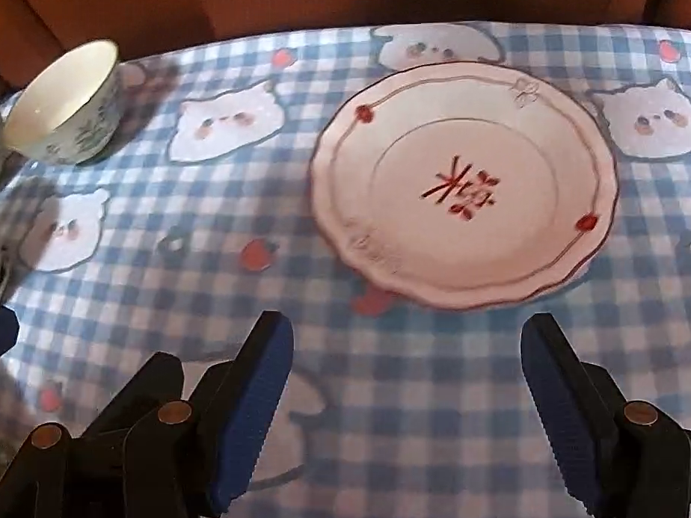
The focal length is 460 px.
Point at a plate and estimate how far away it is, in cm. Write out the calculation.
Location: (461, 183)
Edge pixels: (312, 206), (614, 164)
Apparent span = sqrt((614 - 312)^2 + (206 - 164)^2) = 305 px
Actual span: about 17.4 cm
Depth = focal length * actual span / apparent span = 460 * 17.4 / 305 = 26.2 cm
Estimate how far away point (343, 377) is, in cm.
22.7
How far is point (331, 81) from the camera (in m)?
0.36
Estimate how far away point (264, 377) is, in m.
0.09
